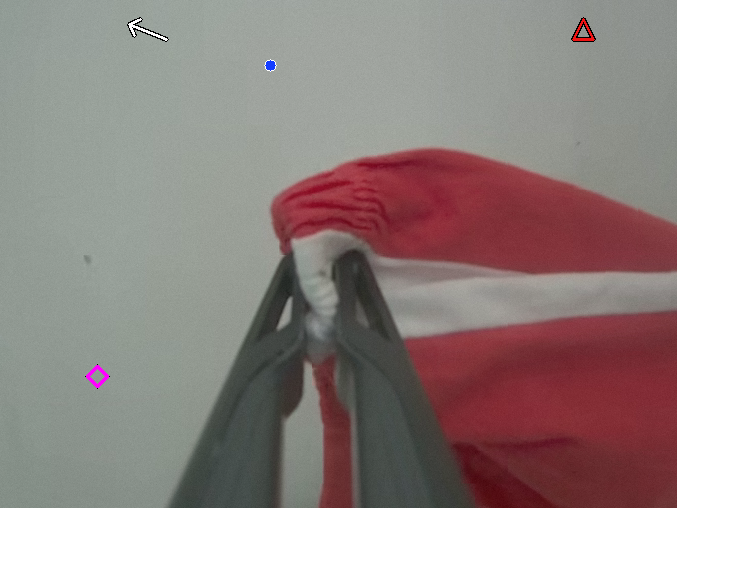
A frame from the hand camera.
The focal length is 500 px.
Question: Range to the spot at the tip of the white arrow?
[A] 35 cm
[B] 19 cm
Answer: A

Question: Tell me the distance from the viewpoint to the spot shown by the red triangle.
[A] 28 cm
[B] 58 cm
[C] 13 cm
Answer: B

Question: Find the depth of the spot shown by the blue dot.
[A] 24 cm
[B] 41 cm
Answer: B

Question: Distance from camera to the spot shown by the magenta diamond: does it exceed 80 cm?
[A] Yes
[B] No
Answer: B

